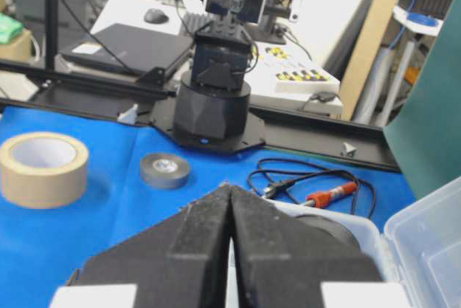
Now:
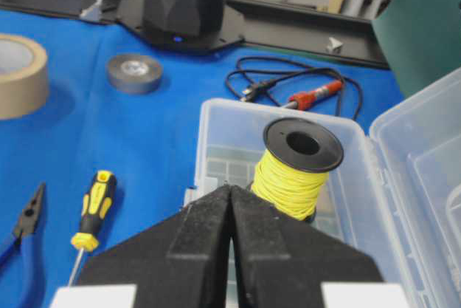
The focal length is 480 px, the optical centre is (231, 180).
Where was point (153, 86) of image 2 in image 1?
[181, 182]
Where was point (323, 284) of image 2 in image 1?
on the gripper
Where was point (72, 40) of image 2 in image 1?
[109, 140]
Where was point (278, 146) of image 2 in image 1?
hidden
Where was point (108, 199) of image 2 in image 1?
hidden
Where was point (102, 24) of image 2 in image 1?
[137, 126]
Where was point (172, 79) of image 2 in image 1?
[199, 177]
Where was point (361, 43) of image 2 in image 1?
[374, 148]
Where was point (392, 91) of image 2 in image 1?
[404, 193]
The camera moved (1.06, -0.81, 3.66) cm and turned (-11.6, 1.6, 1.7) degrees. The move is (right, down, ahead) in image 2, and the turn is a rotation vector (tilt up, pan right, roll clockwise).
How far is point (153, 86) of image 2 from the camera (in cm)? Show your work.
In image 1: (181, 182)
Lens distortion: small
Without the rotation = (181, 182) rotated by (11.6, -1.6, -1.7) degrees = (165, 85)
Shift in x = 165 - 153 = 12 px
Pixels from centre = 165 - 231 = -66 px
Depth = (focal length * move right - pixels from centre * move ahead) / shift = (480 * 1.06 - (-66) * 3.66) / 12 = (508.8 - (-241.56)) / 12 = 750.36 / 12 = 62.5 cm
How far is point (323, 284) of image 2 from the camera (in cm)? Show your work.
In image 1: it moves with the camera, so can't triangulate
Estimated depth ≈ 8.6 cm
